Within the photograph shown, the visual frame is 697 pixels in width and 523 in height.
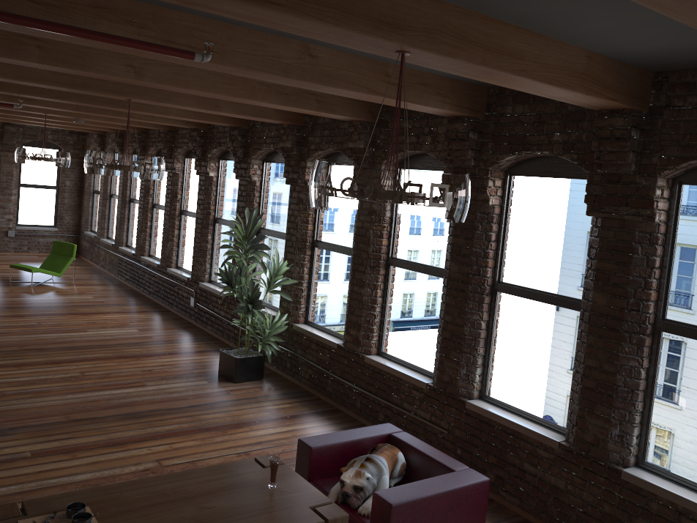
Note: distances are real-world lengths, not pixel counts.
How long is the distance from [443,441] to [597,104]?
3254mm

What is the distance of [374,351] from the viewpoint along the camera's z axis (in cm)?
693

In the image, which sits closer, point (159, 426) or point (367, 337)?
point (159, 426)

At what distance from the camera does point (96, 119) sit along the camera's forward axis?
417 inches

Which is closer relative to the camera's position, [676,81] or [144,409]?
[676,81]

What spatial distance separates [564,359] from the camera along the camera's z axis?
201 inches

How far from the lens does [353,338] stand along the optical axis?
703 centimetres

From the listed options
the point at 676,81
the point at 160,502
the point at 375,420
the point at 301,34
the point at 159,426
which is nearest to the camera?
the point at 301,34

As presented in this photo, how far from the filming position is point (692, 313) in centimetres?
433

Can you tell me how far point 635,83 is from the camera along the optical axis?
13.7 feet

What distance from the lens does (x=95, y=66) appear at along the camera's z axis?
4.99 meters

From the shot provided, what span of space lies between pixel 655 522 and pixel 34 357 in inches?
271

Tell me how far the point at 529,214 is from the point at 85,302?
28.0 ft

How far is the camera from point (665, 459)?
4457 mm

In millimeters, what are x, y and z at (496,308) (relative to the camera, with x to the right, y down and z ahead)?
(1285, 408, 5650)

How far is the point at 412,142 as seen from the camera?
6239 mm

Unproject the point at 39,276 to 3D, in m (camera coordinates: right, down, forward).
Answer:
(-6.34, 0.31, 13.35)

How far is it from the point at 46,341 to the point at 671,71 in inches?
313

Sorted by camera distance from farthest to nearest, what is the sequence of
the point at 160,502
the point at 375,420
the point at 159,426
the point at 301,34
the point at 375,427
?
the point at 375,420 → the point at 159,426 → the point at 375,427 → the point at 160,502 → the point at 301,34

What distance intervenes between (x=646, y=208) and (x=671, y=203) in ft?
0.69

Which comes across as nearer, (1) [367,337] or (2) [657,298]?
(2) [657,298]

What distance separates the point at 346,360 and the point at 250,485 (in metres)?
3.14

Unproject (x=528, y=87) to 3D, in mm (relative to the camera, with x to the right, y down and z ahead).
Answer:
(1072, -1036, 3821)
